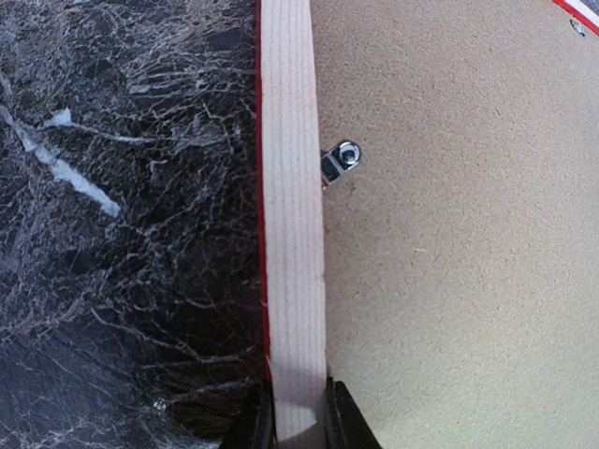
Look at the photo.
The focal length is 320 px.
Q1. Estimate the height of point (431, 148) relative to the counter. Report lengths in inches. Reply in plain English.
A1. Its height is 0.0 inches.

